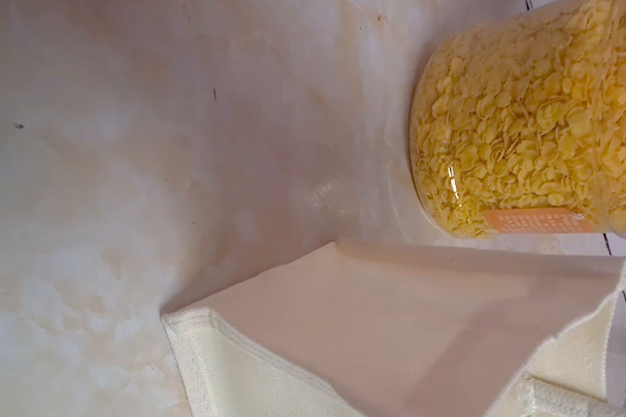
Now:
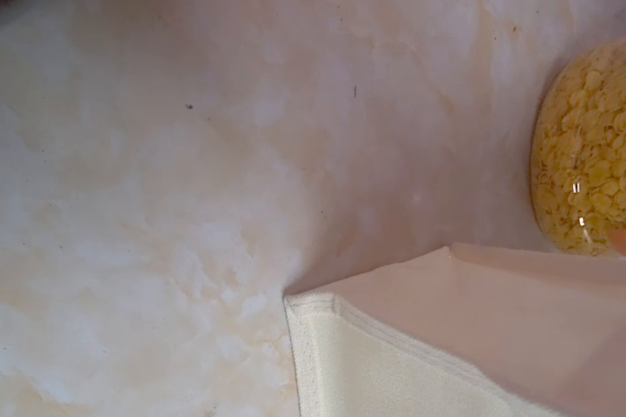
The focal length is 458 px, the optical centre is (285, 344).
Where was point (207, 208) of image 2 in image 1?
[58, 234]
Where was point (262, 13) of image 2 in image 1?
[95, 18]
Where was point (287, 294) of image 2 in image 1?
[164, 313]
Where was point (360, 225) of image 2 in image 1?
[237, 231]
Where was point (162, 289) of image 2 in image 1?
[16, 327]
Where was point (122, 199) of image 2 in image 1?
out of view
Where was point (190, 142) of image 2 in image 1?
[26, 165]
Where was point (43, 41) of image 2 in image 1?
out of view
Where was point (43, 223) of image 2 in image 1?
out of view
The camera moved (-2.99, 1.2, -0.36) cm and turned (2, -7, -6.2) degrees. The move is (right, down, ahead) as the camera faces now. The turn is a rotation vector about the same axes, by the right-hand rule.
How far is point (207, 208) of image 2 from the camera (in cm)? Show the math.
In image 1: (58, 234)
Lens distortion: small, but non-square pixels can throw off triangulation
Estimated depth: about 19.8 cm
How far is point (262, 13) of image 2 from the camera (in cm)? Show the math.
In image 1: (95, 18)
Lens distortion: small, but non-square pixels can throw off triangulation
Estimated depth: about 19.6 cm
